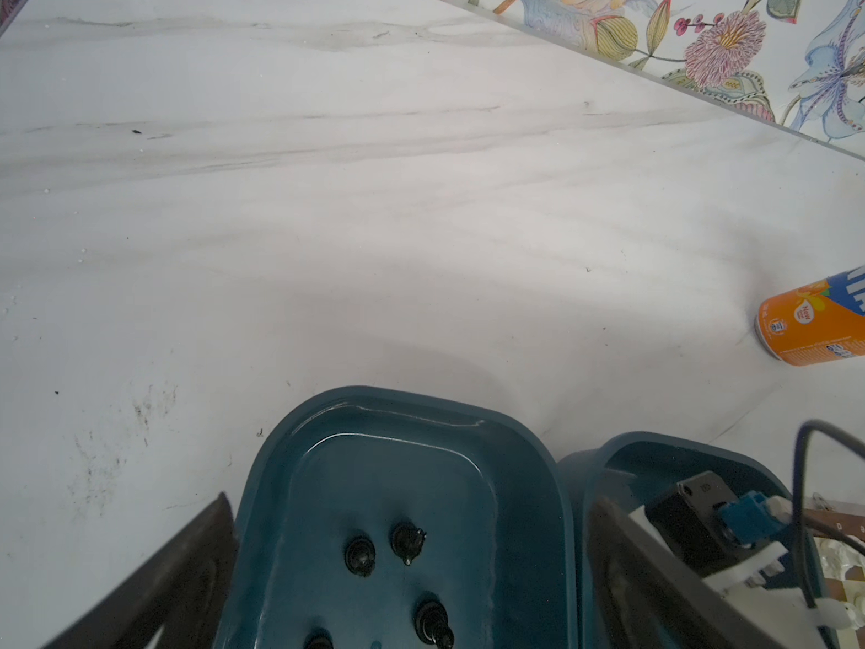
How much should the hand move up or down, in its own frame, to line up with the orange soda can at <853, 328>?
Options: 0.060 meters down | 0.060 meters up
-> 0.060 meters down
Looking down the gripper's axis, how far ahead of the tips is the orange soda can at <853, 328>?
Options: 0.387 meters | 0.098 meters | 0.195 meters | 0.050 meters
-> 0.195 meters
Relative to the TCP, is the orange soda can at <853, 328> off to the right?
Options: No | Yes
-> Yes
